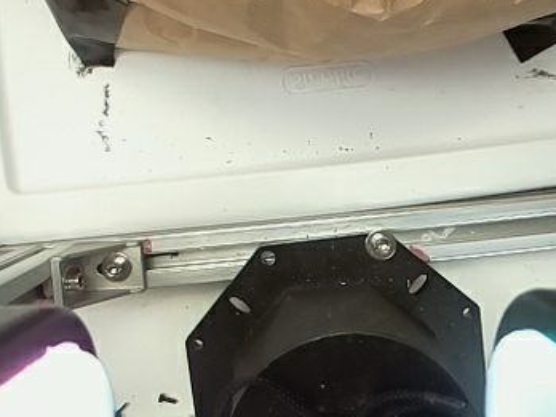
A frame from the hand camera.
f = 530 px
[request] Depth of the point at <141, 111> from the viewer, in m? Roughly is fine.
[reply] 0.29 meters, roughly.
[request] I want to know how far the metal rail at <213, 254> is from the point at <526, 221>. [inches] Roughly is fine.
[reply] I'd say 7 inches.
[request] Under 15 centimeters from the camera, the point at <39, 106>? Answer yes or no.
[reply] no
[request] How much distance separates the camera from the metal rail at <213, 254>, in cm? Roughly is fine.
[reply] It's about 29 centimeters away.
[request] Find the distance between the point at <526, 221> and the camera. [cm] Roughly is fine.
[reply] Around 28 centimeters.
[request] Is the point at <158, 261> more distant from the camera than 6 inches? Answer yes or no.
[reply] yes
